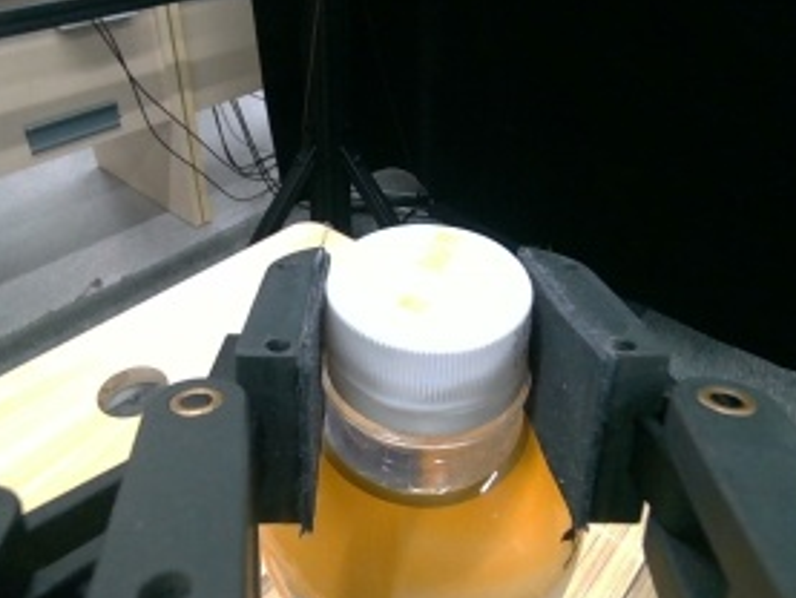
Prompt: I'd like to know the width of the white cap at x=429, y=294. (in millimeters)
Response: 27

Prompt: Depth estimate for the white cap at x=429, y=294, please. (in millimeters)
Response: 88

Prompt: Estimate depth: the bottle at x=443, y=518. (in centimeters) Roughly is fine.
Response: 8

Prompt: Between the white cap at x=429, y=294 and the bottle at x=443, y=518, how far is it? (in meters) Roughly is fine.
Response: 0.03

